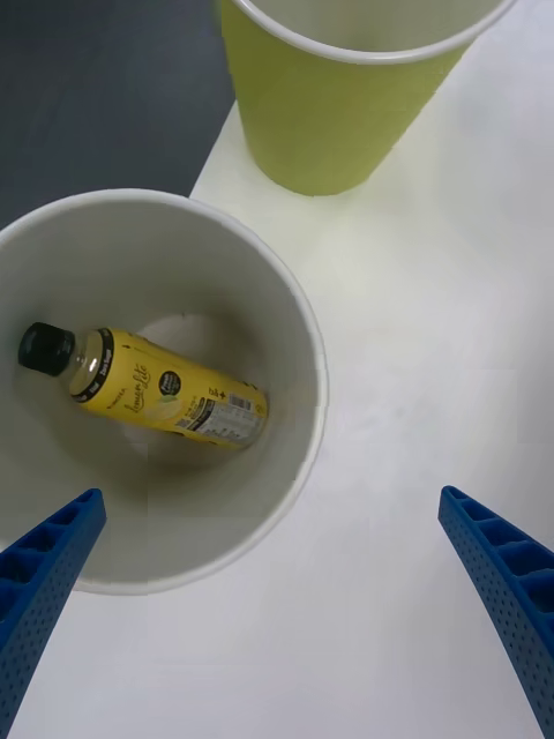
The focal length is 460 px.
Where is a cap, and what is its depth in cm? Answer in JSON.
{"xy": [40, 348], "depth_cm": 28.2}
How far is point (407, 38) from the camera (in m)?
0.392
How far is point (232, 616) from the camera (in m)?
0.444
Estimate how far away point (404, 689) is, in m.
0.447
